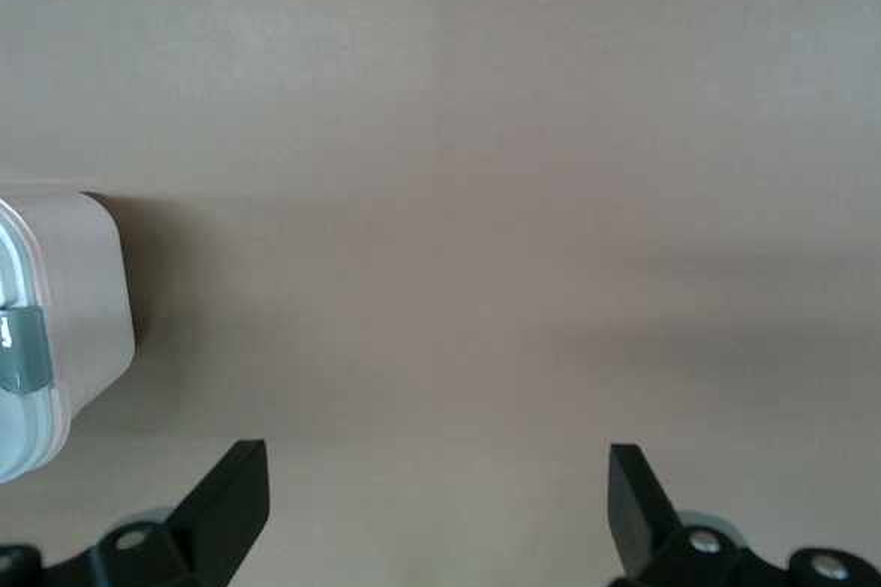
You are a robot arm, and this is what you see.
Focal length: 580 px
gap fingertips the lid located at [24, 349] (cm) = 41.1
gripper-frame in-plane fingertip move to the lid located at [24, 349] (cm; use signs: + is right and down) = [-32.0, 4.4]
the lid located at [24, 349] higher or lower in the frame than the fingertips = higher
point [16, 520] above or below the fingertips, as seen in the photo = below
